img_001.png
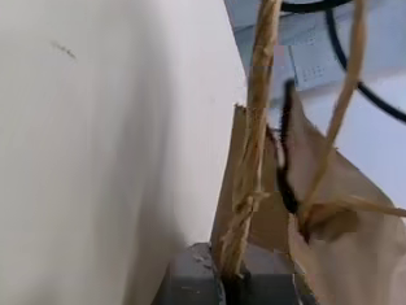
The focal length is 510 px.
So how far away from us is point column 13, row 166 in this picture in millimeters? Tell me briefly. Its depth is about 104 mm.
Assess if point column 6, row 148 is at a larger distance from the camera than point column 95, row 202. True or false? false
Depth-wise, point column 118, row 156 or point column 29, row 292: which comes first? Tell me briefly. The nearer one is point column 29, row 292.
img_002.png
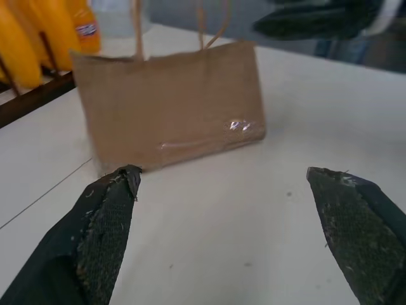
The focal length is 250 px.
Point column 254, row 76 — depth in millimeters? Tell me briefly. It's 309 mm away.
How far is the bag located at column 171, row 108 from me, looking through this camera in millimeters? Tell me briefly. The depth is 285 mm.
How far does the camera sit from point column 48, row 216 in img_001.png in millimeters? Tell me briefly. 110 mm, roughly.
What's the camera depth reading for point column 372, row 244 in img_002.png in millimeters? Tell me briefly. 66 mm, roughly.
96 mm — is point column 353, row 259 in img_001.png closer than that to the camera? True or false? false
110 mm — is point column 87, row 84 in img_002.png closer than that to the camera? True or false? false
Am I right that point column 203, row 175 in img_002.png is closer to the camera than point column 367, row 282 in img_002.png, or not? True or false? false
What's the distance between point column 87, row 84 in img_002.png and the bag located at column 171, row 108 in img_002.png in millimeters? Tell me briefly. It's about 90 mm.
